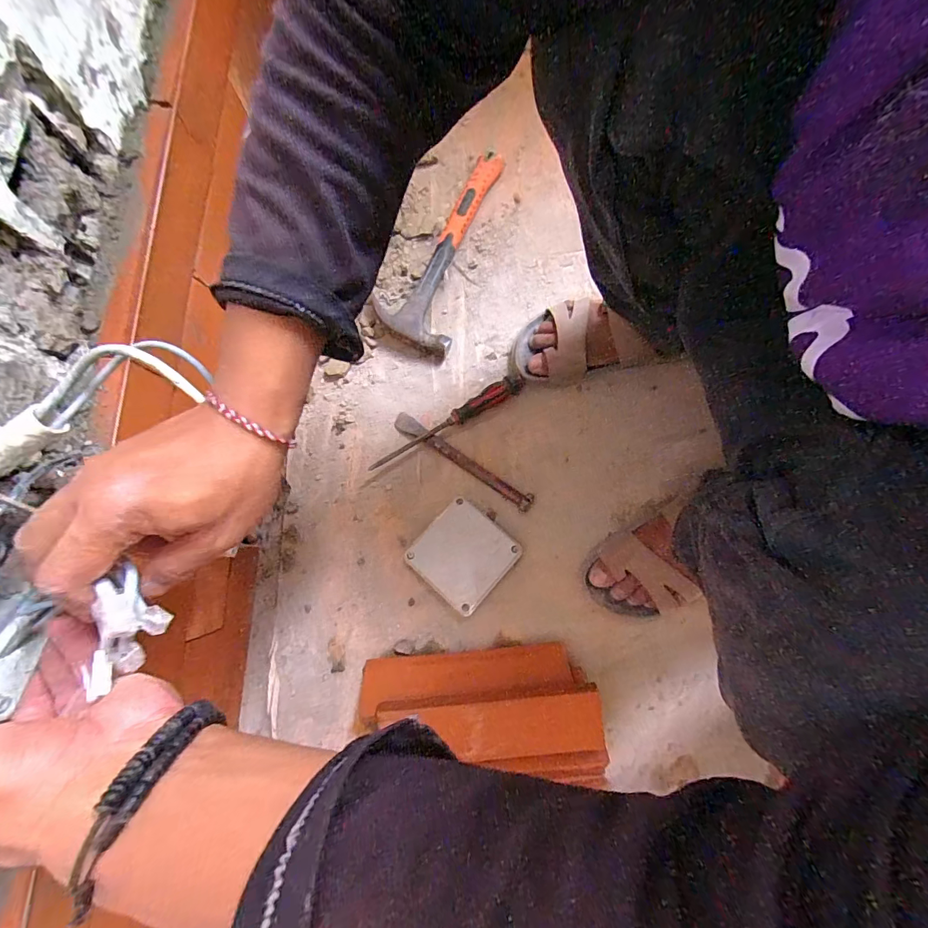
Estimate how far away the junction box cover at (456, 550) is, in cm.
50.9
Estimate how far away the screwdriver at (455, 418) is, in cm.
54.6
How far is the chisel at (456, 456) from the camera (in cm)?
53.6
